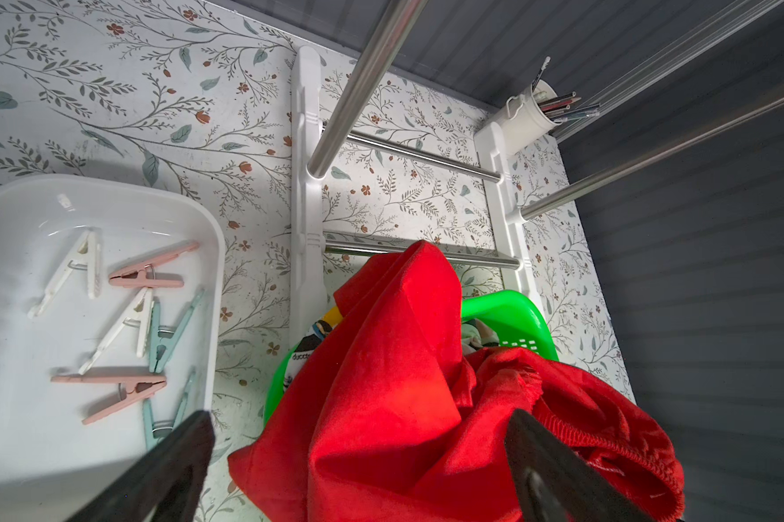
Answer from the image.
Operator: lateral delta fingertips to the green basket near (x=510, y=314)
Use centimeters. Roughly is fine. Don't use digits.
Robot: Twenty-one centimetres right
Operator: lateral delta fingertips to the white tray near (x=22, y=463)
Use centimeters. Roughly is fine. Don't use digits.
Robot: Twenty-five centimetres left
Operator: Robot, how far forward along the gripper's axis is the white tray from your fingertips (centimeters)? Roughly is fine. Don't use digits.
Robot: Seven centimetres
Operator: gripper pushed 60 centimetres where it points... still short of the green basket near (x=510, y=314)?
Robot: No
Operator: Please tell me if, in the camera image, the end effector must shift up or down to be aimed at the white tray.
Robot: Down
